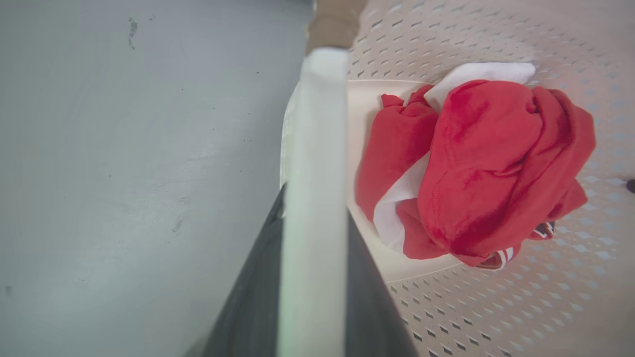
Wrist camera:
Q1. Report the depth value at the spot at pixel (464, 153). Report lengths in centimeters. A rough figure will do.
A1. I'd estimate 17 centimetres.

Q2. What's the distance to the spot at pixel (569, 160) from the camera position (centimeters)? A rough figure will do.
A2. The spot at pixel (569, 160) sits about 16 centimetres away.

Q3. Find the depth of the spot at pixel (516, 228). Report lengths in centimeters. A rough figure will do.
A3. Around 17 centimetres.

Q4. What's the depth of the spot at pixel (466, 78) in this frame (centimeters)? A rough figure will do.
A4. Close to 20 centimetres.

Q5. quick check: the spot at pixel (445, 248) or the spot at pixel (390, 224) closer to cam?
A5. The nearer one is the spot at pixel (445, 248).

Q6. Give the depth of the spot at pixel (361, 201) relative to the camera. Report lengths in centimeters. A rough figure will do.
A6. 23 centimetres, roughly.

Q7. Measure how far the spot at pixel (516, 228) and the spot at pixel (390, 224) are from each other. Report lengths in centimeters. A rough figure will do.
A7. Somewhere around 10 centimetres.

